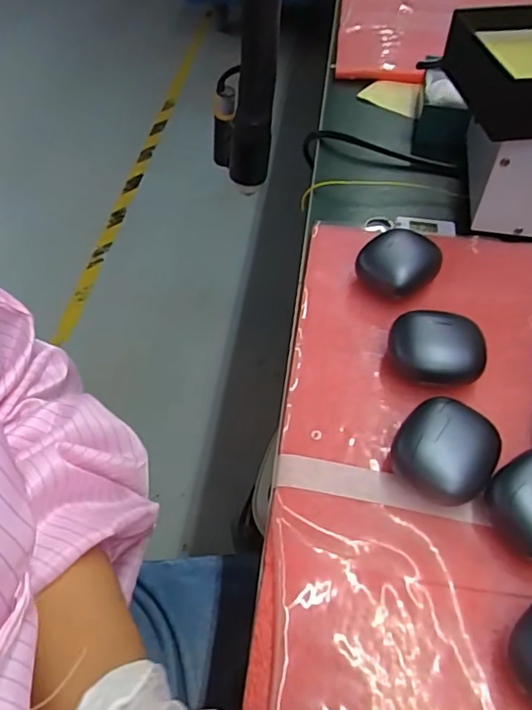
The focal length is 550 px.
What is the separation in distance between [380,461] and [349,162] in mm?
322

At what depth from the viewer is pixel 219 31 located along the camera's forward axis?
2.25 meters

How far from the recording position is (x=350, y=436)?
31.7 centimetres

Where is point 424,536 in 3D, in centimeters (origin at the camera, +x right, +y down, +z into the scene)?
(8.1, 9.3, 28.0)

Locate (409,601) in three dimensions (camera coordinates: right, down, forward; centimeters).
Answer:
(6.9, 11.8, 26.2)

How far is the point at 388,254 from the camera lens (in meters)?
0.37

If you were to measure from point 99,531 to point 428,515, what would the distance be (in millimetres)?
168

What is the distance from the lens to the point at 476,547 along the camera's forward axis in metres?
0.28

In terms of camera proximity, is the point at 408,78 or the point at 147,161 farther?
the point at 147,161

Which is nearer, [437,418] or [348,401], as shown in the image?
[437,418]

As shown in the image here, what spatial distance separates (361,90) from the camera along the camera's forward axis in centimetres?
58.3

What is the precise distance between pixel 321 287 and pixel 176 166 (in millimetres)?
1517

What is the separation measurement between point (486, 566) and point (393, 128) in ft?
1.43

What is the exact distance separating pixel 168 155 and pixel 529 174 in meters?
1.61

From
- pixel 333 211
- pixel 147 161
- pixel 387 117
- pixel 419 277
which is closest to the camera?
pixel 419 277

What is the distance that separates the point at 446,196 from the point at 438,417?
255 mm

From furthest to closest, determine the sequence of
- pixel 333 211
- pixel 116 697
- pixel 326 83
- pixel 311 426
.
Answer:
pixel 326 83 > pixel 333 211 > pixel 311 426 > pixel 116 697

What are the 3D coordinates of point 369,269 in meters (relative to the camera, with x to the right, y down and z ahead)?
(0.071, -0.059, 0.376)

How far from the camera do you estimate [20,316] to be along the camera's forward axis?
0.26m

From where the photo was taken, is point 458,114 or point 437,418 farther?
point 458,114

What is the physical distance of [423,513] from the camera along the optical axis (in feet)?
0.94

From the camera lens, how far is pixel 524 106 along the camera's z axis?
0.34 m

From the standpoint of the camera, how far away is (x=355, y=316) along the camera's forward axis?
375mm
